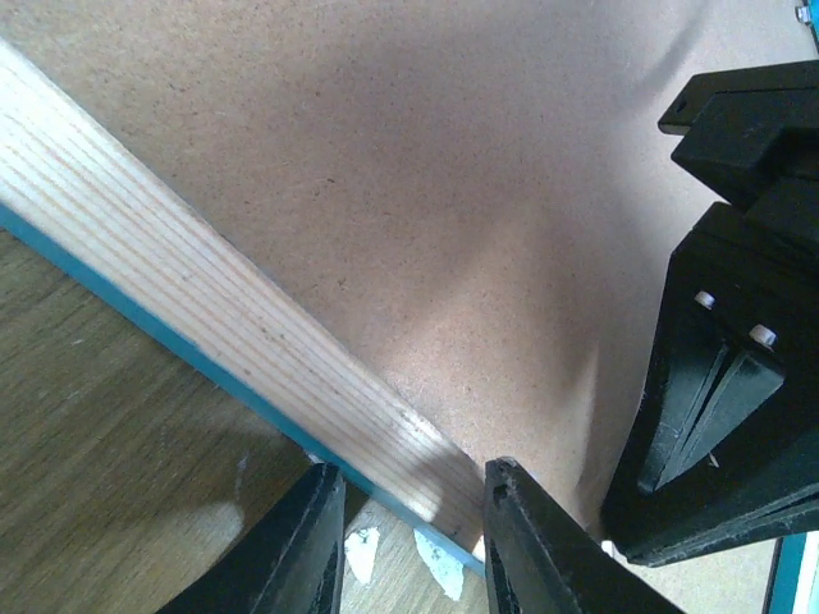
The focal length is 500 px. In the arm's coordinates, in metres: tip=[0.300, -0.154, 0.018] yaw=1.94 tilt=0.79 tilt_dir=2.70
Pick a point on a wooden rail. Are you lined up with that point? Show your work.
Wooden rail: at (192, 308)
Where the gripper would land if lowered vertically: (400, 488)
Offset right in the picture ≈ -0.040 m
Offset up in the picture ≈ 0.034 m
Picture right, in the arm's axes = (cos(yaw), sin(yaw)) = (cos(1.94), sin(1.94)) = (-0.361, 0.933)
Picture up, in the arm's axes = (-sin(yaw), cos(yaw)) = (-0.933, -0.361)
Move = offset right * picture right + offset up * picture up = -0.040 * (-0.361, 0.933) + 0.034 * (-0.933, -0.361) = (-0.017, -0.050) m
Goal = tip + move = (0.300, -0.154) + (-0.017, -0.050) = (0.283, -0.204) m
Length of the move = sqrt((-0.017)^2 + (-0.050)^2) = 0.053 m
Lined up (within 0.02 m)? 0.053 >= 0.02, so no
